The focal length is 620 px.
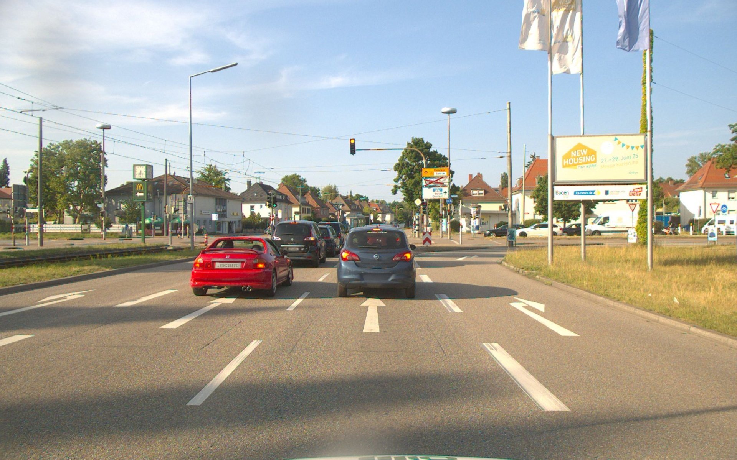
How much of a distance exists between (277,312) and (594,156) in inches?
561

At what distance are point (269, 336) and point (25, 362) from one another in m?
2.91

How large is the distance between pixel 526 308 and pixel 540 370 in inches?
203

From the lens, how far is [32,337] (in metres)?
8.07

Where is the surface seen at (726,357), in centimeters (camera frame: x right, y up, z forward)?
(427, -152, 752)

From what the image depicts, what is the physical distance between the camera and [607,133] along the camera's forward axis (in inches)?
825

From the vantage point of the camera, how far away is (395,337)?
27.7 ft

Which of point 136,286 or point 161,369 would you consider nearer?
point 161,369

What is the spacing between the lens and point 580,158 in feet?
69.2

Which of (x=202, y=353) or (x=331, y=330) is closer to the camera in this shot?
(x=202, y=353)

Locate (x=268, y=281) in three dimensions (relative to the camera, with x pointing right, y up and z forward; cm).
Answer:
(-216, -108, 1265)

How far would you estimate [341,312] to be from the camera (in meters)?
10.9

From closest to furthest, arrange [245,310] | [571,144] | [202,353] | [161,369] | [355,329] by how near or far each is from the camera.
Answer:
[161,369] → [202,353] → [355,329] → [245,310] → [571,144]

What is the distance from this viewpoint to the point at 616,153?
20.9m

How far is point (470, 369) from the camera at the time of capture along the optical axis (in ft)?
21.9

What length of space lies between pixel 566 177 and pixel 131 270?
14.5m

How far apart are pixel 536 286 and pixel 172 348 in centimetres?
1088

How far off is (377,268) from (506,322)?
3647 millimetres

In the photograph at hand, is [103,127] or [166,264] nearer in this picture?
[166,264]

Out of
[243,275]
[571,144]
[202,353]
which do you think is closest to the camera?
[202,353]

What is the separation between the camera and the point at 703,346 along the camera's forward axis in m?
8.16

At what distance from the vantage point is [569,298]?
13574 mm

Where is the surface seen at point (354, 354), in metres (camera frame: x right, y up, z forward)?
(-0.24, -1.46, 7.39)
